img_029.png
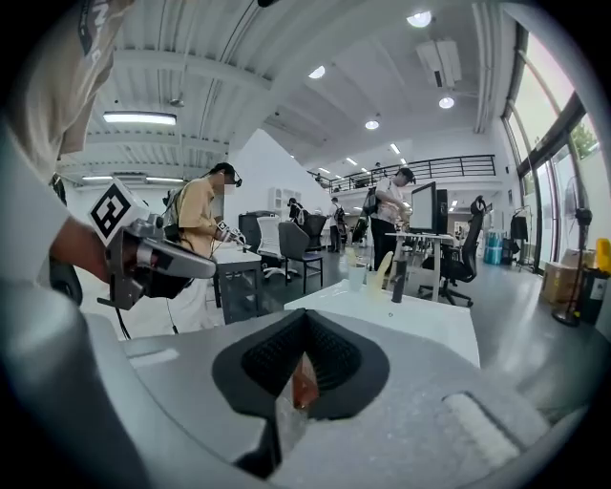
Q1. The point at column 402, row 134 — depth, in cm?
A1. 428 cm.

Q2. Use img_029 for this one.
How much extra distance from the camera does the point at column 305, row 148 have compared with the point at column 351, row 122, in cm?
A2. 218 cm.

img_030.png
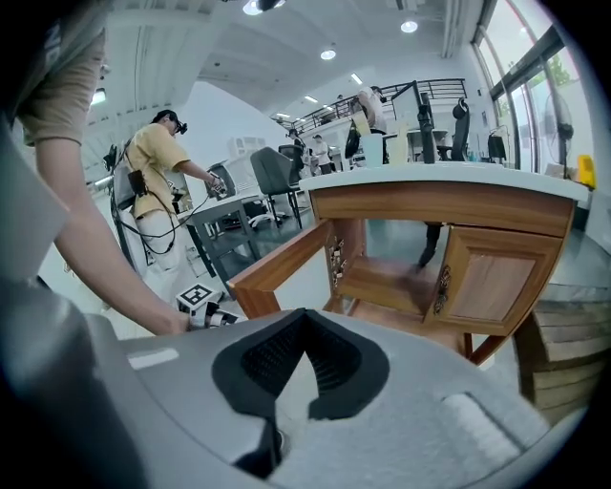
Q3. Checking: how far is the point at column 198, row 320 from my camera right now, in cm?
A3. 21 cm.

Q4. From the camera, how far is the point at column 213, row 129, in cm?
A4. 220 cm.

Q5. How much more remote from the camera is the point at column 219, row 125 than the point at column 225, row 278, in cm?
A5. 132 cm.

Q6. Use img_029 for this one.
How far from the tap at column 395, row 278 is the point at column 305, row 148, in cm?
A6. 836 cm.

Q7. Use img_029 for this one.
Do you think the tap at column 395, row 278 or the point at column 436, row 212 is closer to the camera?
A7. The tap at column 395, row 278.

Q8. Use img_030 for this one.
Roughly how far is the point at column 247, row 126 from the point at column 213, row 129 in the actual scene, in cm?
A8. 97 cm.

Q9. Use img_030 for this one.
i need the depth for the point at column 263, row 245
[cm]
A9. 134 cm.

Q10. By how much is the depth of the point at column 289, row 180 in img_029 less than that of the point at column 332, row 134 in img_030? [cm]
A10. 101 cm.

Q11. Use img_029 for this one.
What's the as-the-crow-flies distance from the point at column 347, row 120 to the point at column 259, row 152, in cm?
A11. 431 cm.

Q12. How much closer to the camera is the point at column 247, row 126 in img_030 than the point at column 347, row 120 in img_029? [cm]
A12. 190 cm.

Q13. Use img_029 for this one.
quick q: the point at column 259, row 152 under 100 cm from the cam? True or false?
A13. False.

